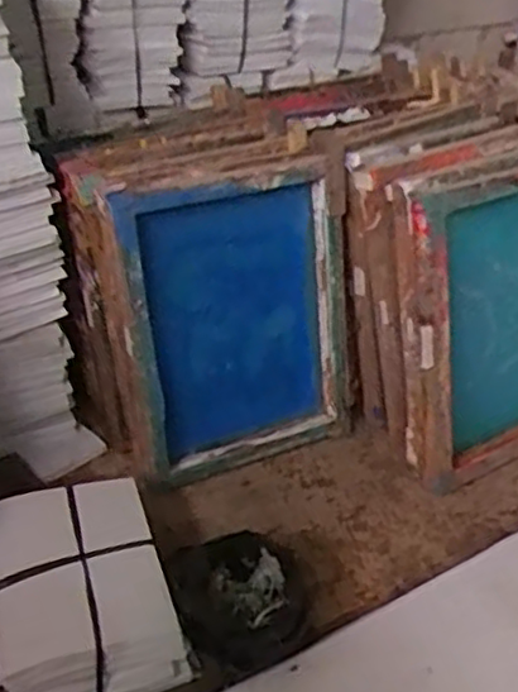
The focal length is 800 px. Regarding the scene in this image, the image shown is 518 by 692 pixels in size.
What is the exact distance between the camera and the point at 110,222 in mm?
1019

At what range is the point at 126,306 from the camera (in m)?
1.045

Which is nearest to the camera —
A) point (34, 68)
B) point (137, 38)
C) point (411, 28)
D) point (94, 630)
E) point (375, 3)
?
point (94, 630)

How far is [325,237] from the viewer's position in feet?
3.847

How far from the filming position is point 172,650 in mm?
888

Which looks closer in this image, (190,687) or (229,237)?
(190,687)

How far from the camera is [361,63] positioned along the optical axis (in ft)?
4.820

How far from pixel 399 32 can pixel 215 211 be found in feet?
3.043

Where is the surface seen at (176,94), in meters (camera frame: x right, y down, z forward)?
(-0.132, -0.400, 1.262)

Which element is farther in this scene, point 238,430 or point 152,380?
point 238,430

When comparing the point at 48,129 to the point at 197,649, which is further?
the point at 48,129

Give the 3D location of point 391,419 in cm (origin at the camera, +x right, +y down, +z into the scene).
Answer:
(20.3, 11.3, 122.7)

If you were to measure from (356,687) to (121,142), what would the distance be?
2.577ft

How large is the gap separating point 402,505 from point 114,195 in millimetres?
596

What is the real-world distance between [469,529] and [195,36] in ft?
2.790

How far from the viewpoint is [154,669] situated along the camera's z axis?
889 mm

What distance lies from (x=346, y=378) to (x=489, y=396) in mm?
224

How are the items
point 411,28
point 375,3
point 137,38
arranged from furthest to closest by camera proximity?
point 411,28, point 375,3, point 137,38

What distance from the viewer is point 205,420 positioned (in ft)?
3.941

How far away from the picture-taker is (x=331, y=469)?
121.7cm

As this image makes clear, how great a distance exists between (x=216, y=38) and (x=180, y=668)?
92.3 cm

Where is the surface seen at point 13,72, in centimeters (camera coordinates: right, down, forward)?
(-29.5, -32.7, 95.0)

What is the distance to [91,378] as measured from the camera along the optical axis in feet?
3.897
